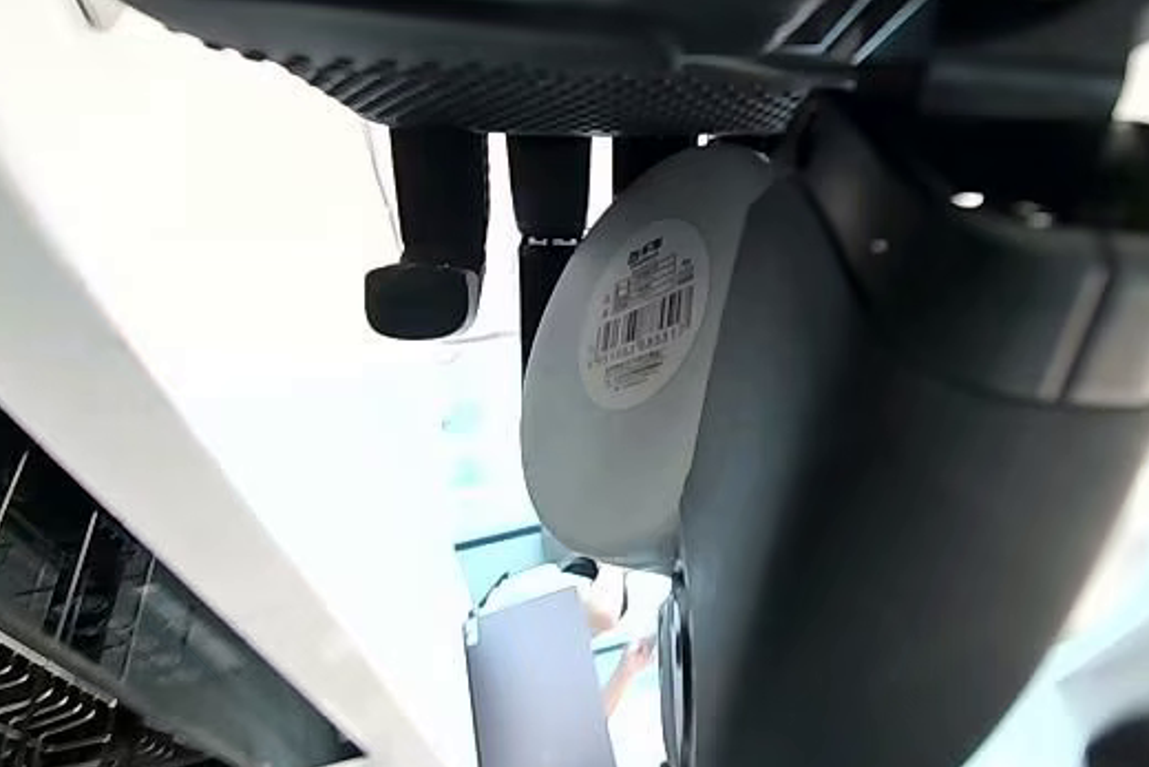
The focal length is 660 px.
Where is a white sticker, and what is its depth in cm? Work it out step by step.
Position in the image: (650, 297)
Opposite edges: (615, 408), (677, 221)
Apparent span = sqrt((677 - 615)^2 + (408 - 221)^2) = 197 px
True span ≈ 2.8 cm
Distance = focal length * true span / apparent span = 660 * 2.8 / 197 = 9.4 cm
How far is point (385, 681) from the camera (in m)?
0.384
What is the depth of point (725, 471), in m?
0.064
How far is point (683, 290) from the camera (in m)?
0.088
